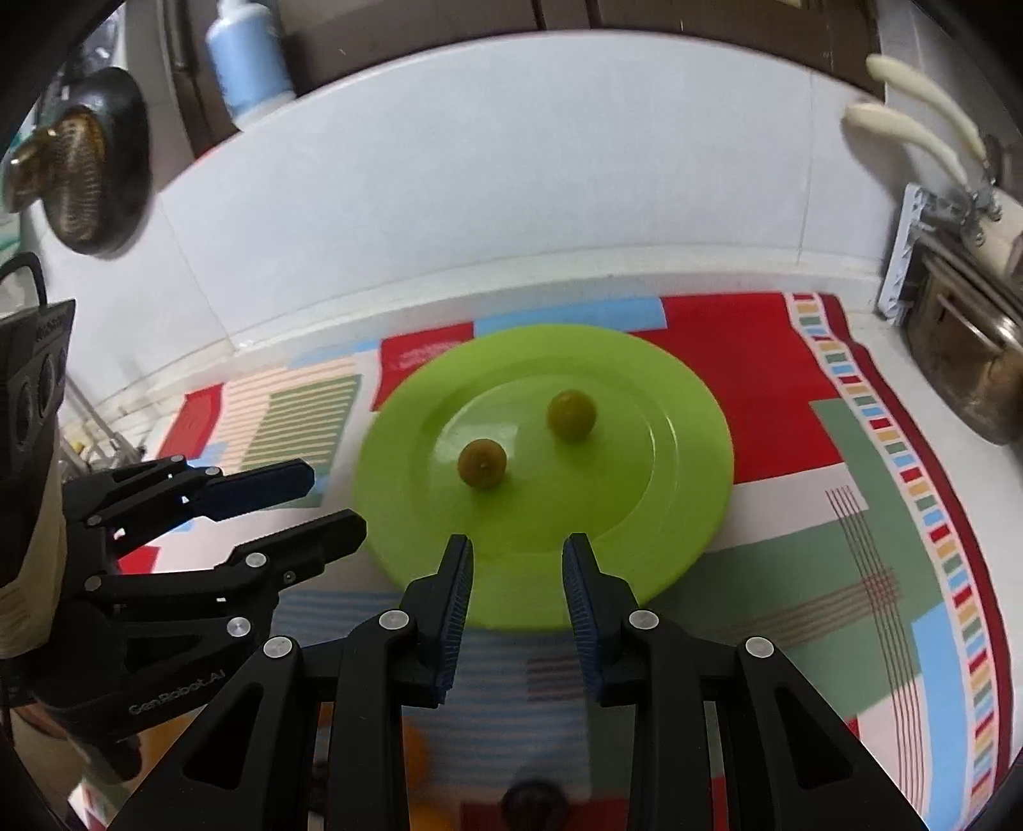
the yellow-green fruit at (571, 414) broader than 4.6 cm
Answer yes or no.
no
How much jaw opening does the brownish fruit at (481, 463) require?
2.7 cm
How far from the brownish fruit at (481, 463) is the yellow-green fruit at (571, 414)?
5.8 cm
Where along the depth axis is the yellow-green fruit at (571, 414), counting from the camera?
22.4 cm
